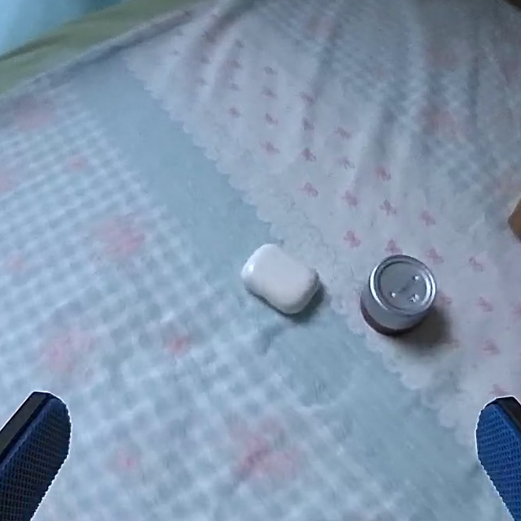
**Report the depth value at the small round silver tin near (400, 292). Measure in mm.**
357

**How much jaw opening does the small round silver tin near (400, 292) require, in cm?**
5.3

